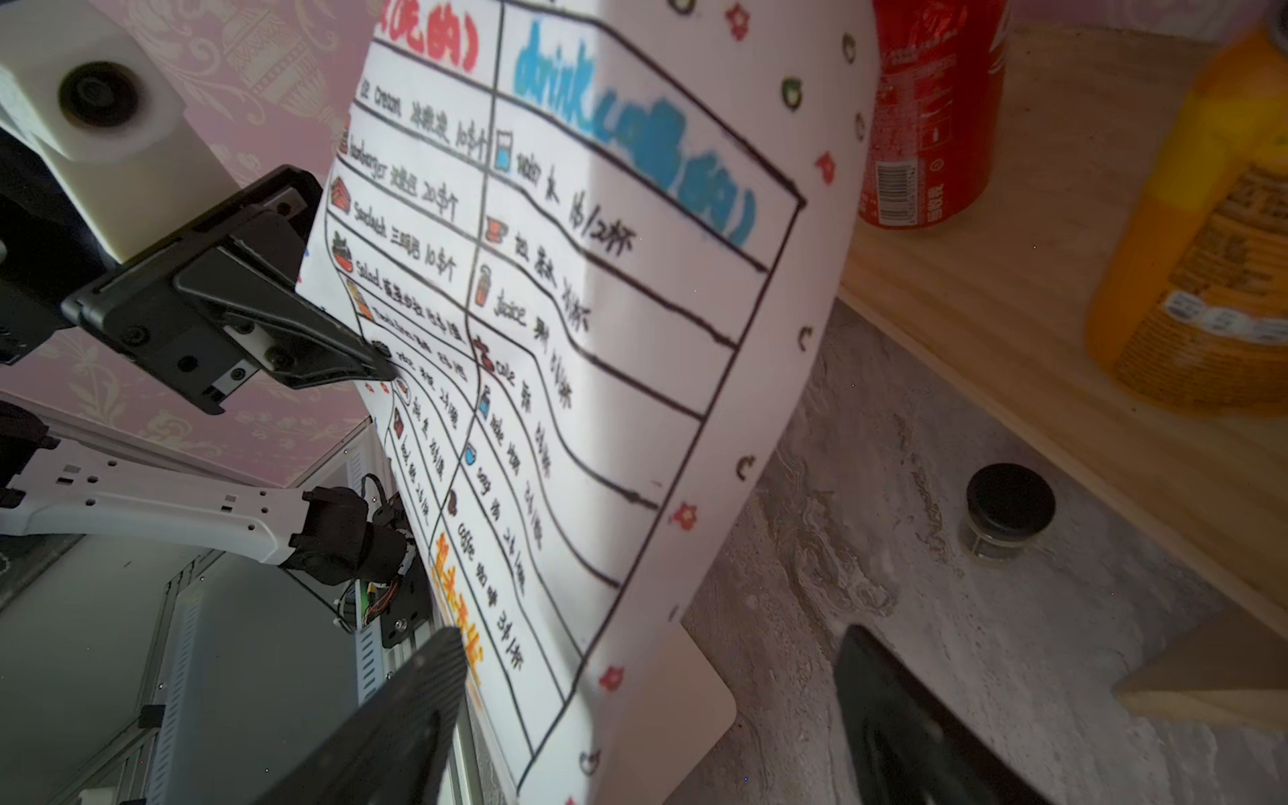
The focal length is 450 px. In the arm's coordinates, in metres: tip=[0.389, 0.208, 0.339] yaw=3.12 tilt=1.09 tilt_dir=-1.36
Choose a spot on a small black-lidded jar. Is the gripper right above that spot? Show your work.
Small black-lidded jar: pixel (1011, 508)
Going straight down, the gripper lands at: (660, 656)
Gap right in the picture ~ 0.135 m
Gap up in the picture ~ 0.085 m
Picture right, in the arm's axes = (cos(yaw), sin(yaw)) = (cos(3.12), sin(3.12)) = (-1.000, 0.022)
Picture up, in the arm's axes = (-sin(yaw), cos(yaw)) = (-0.022, -1.000)
Move = gap right * picture right + gap up * picture up = 0.135 * (-1.000, 0.022) + 0.085 * (-0.022, -1.000) = (-0.137, -0.082) m
Goal = tip + move = (0.389, 0.208) + (-0.137, -0.082) = (0.252, 0.126) m
Length of the move = sqrt((-0.137)**2 + (-0.082)**2) = 0.160 m
Lined up (within 0.02 m)? 0.160 >= 0.02, so no
